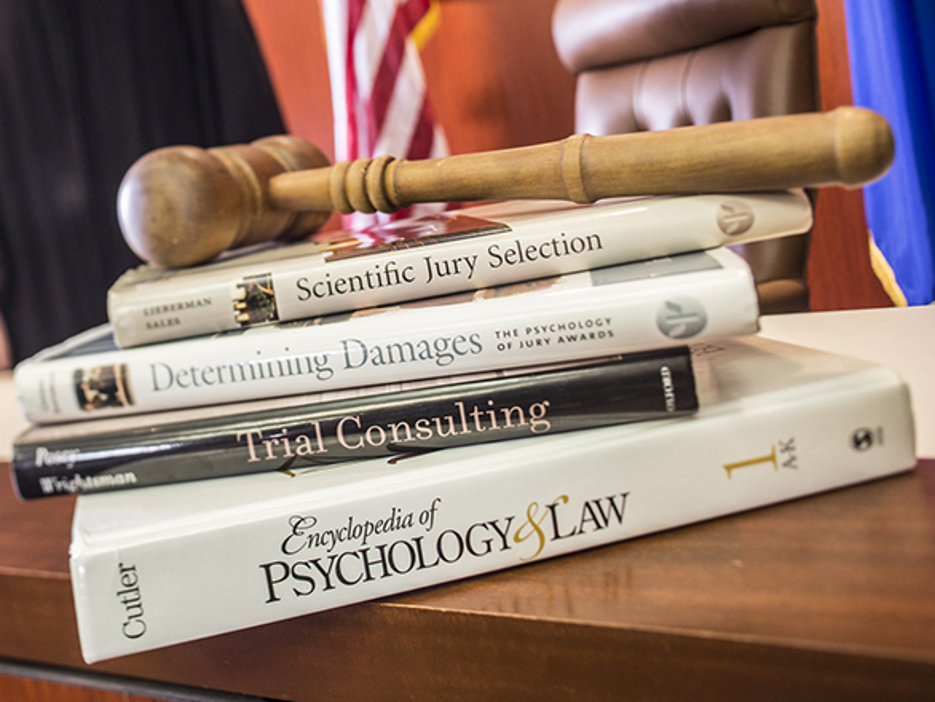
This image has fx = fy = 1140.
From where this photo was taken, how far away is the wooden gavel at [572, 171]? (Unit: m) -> That's 0.364m.
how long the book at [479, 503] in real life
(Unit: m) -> Somewhere around 0.251m.
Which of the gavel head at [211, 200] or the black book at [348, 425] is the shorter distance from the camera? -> The black book is closest.
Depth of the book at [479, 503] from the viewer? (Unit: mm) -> Maybe 338mm.
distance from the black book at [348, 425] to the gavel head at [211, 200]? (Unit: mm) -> Roughly 111mm.
